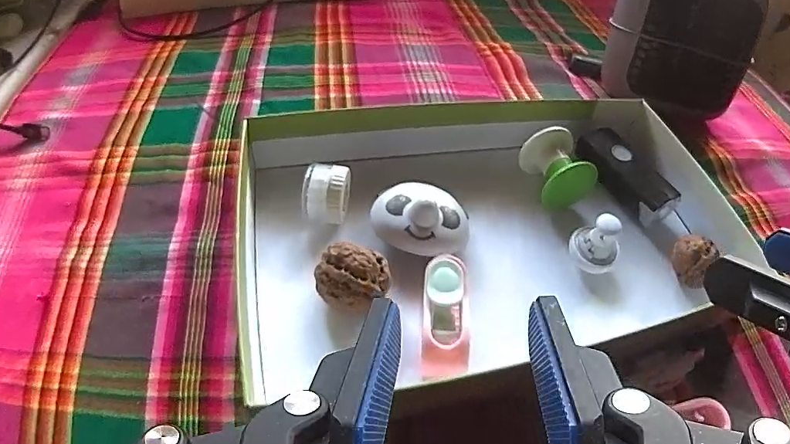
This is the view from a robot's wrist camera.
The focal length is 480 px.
In a copy of this image mirrored left-to-right, is the small white cap @ 327,191 to the right or left of the black gadget?
=> right
If a scanner bar swept this photo starting at its right side, which would it pass over sooner, the black gadget or the panda-face toy?
=> the black gadget
If the panda-face toy is to end up where the white knob is now, must it go right or left in the camera view?
=> right
Which side of the small white cap @ 327,191, left or right in the image, would need padding to protect it from a sideways knock against the white knob?
=> right
